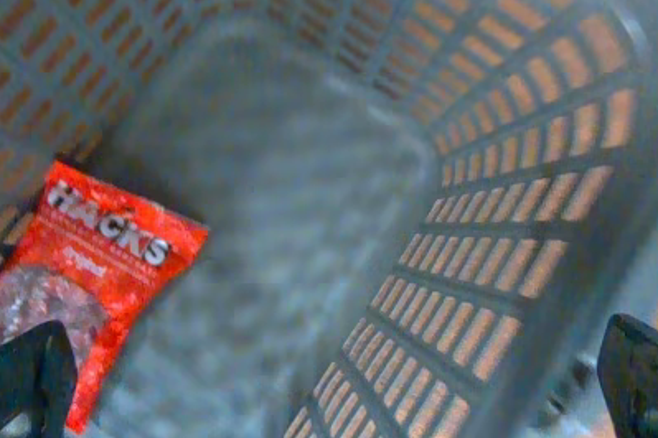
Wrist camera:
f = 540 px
the small packet seen at x=103, y=249 distance (gripper tips) (inches): 12.2
